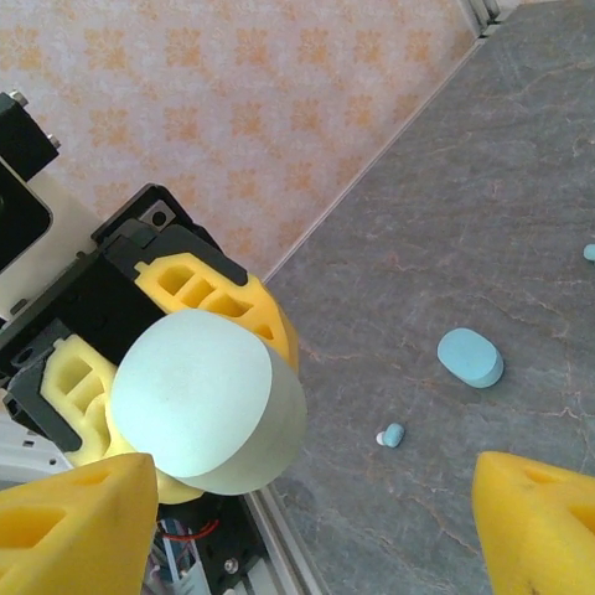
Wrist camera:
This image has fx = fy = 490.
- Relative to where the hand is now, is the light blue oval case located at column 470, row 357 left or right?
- Right
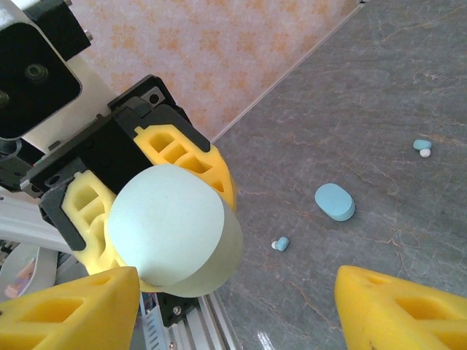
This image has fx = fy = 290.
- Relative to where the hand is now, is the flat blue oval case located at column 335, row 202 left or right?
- Right
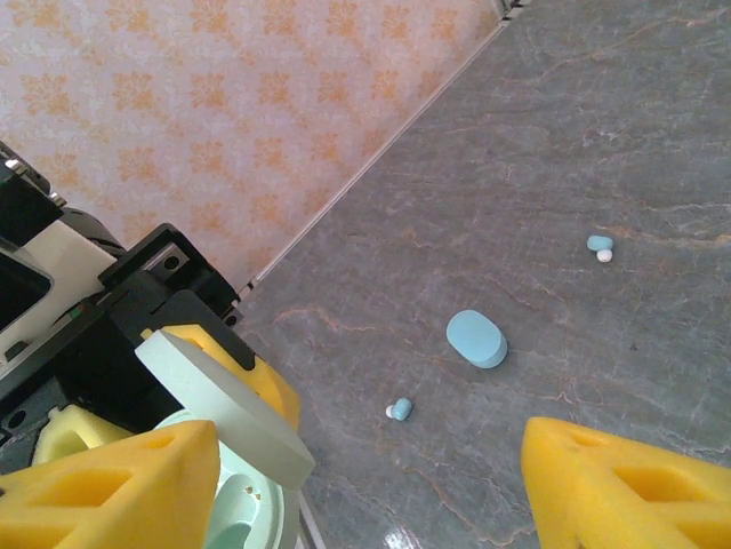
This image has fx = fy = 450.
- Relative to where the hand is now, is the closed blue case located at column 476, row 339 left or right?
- Right
